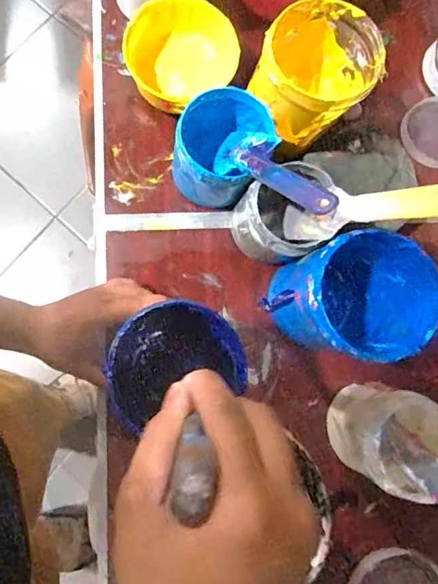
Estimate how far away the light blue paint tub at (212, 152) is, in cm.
47.7
